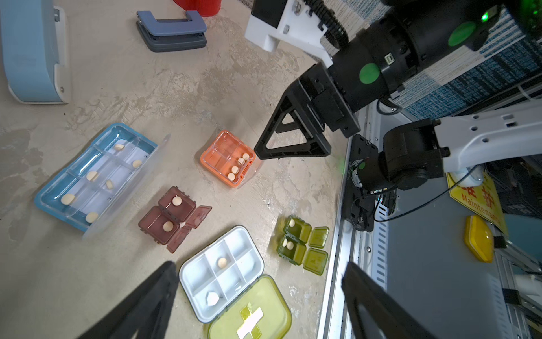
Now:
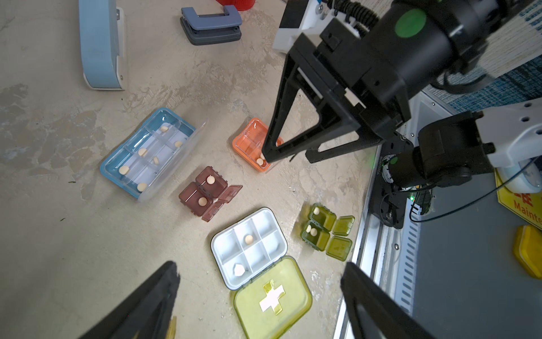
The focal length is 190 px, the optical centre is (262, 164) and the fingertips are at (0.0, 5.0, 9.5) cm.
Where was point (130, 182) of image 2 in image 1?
[76, 212]
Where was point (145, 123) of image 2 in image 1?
[95, 142]
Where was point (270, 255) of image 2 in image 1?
[246, 277]
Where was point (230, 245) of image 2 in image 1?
[201, 272]
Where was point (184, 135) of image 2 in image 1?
[144, 153]
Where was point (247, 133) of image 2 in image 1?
[216, 146]
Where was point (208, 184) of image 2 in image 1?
[174, 206]
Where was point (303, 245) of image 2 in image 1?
[280, 261]
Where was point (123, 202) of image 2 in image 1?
[68, 238]
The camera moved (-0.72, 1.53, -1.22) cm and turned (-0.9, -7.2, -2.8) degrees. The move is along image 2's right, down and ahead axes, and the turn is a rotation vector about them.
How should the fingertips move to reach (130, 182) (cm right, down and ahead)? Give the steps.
In image 1: (76, 212)
Lens distortion: small
With the camera's turn undone = (76, 212) rotated by (0.9, 7.2, 2.8) degrees = (117, 196)
Shift in y = 196 − 182 = 14 px
Pixels from centre = 196 − 164 = 32 px
Depth = (focal length × move down − pixels from centre × move ahead) ÷ shift = (190 × 1.53 − 32 × (-1.22)) ÷ 14 = (290.7 − (-39.04)) ÷ 14 = 329.74 ÷ 14 = 23.6 cm
Right of the camera ≈ -16.4 cm
Down from the camera ≈ 2.0 cm
Offset = (right, down, depth) − fingertips = (-16.4, 2.0, 23.6) − (0.0, 5.0, 9.5) = (-16.4, -3.0, 14.1) cm
Between the fingers? no
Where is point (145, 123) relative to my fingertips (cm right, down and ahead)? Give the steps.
In image 1: (95, 142)
Lens distortion: small
With the camera's turn undone = (95, 142) rotated by (0.9, 7.2, 2.8) degrees = (134, 134)
Shift in x = 134 − 145 = -11 px
Pixels from centre = 134 − 262 = -128 px
Depth = (focal length × move right − pixels from centre × move ahead) ÷ shift = (190 × (-0.72) − (-128) × (-1.22)) ÷ (-11) = (-136.8 − 156.16) ÷ (-11) = -292.96 ÷ (-11) = 26.6 cm
Right of the camera ≈ -16.3 cm
Down from the camera ≈ -5.4 cm
Offset = (right, down, depth) − fingertips = (-16.3, -5.4, 26.6) − (0.0, 5.0, 9.5) = (-16.3, -10.4, 17.1) cm
Between the fingers? no
